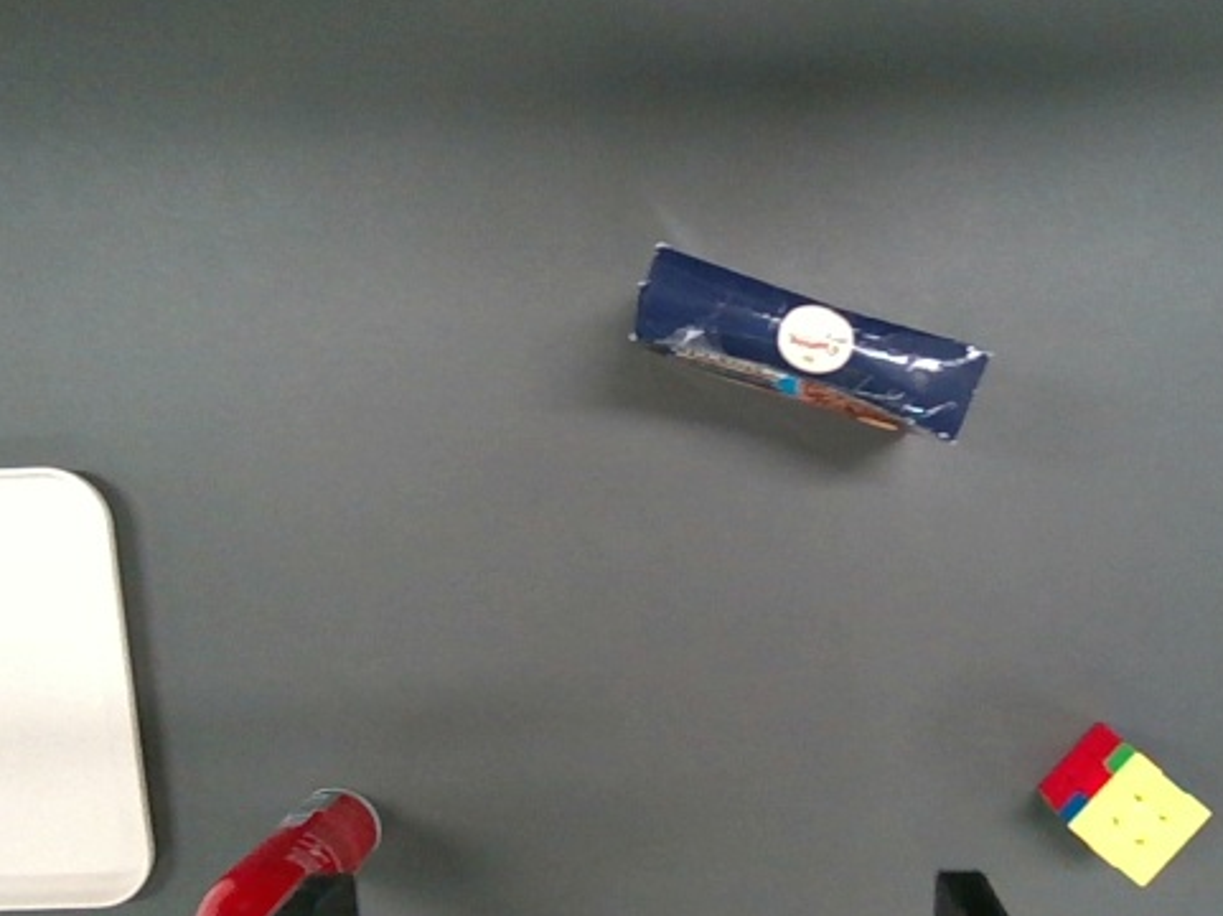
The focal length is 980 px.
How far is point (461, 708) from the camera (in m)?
0.576
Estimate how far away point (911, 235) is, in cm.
52.7
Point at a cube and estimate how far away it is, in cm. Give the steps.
Pixel: (1125, 805)
Edges: (1087, 845), (1156, 763)
Size in pixels = sqrt((1156 - 1087)**2 + (845 - 763)**2) = 107 px
Actual size ~ 5.7 cm
Distance from the camera = focal length * actual size / size in pixels = 980 * 5.7 / 107 = 52.2 cm
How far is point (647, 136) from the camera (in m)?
0.520
